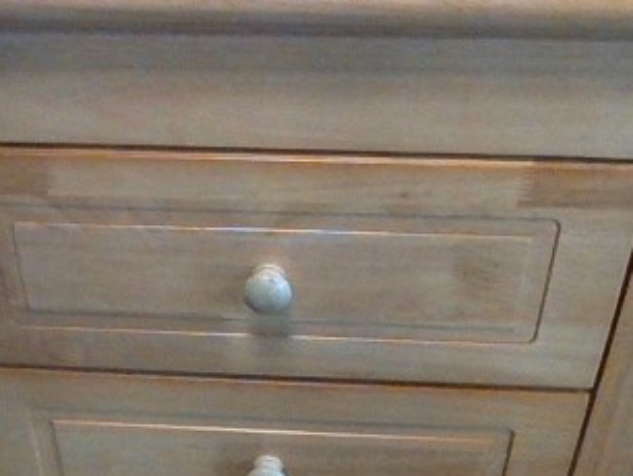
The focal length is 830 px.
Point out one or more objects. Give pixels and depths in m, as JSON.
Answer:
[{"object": "shallower drawer", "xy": [278, 462], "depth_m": 0.522}]

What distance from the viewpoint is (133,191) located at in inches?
16.12

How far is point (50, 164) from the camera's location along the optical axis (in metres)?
0.40

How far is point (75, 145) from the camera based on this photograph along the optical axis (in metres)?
0.40

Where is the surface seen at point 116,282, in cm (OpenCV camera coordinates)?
(-10.9, 2.4, 44.3)

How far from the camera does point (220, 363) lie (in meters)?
0.48

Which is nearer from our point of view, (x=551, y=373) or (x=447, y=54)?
(x=447, y=54)

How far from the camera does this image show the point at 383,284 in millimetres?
442

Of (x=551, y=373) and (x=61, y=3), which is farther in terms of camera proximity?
(x=551, y=373)

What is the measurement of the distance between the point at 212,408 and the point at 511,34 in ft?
0.91

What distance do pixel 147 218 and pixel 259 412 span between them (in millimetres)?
150

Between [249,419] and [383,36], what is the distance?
0.832 feet

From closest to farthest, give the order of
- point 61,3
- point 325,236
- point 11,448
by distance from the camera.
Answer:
point 61,3 < point 325,236 < point 11,448

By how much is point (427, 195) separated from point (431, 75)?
2.49 inches

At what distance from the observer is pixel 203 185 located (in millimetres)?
408

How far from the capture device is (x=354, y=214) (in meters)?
0.42

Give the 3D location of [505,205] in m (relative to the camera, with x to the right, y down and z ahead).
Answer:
(0.092, -0.016, 0.414)

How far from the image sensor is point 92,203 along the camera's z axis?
1.360 feet
